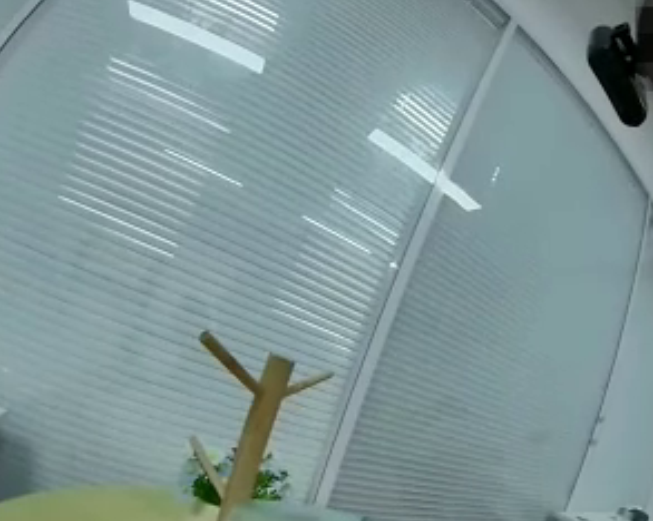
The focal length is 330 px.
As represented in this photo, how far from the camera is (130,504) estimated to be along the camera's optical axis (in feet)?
1.555

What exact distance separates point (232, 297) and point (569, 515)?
142.9 cm

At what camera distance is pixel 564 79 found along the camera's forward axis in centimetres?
112.9

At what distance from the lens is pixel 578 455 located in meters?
0.913

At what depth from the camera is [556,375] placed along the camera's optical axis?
3.036 feet

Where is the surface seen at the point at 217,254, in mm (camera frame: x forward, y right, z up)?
(736, -225, 16)

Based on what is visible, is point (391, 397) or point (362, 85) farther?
point (362, 85)

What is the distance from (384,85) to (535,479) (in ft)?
4.449

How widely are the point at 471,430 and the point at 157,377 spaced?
0.813m

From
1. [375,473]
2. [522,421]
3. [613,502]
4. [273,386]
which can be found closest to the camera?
[273,386]

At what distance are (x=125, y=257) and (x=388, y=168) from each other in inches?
24.20

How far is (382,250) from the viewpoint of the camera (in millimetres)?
831

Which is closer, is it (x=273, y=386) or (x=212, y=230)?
(x=273, y=386)

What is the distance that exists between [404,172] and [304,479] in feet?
2.616

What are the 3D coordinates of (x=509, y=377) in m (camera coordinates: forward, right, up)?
(0.869, 0.546, -0.338)

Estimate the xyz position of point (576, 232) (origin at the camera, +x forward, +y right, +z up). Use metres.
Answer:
(1.039, 0.883, 0.158)

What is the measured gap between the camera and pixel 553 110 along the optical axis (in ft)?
3.577

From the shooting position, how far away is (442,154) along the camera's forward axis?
913mm

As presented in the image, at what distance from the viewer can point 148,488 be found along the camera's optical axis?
0.543 m

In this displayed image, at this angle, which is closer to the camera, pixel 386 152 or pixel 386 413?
pixel 386 413

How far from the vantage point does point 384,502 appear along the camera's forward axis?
715 millimetres

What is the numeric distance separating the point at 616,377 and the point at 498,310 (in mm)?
805

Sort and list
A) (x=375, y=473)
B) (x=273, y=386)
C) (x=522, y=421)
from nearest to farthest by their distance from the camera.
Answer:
(x=273, y=386) → (x=375, y=473) → (x=522, y=421)
